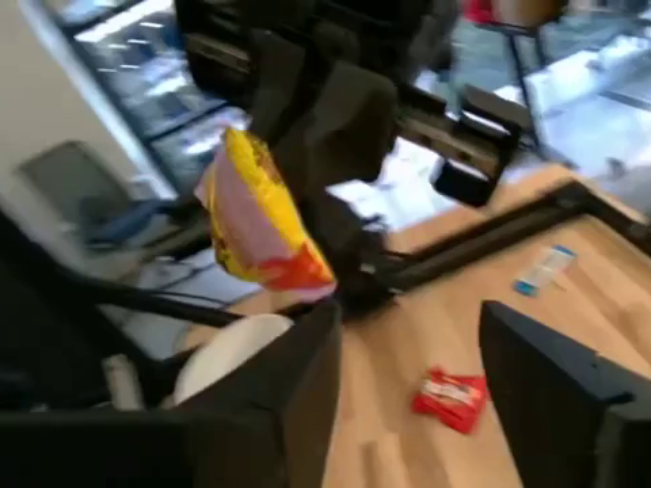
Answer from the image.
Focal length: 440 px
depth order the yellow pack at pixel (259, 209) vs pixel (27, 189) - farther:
pixel (27, 189)
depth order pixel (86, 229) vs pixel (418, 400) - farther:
pixel (86, 229)
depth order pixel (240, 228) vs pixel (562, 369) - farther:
pixel (240, 228)
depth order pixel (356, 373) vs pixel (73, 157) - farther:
pixel (73, 157)
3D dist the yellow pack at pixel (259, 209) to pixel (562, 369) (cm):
9.5
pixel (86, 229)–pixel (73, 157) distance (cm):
49.6
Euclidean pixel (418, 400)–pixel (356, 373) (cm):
11.3
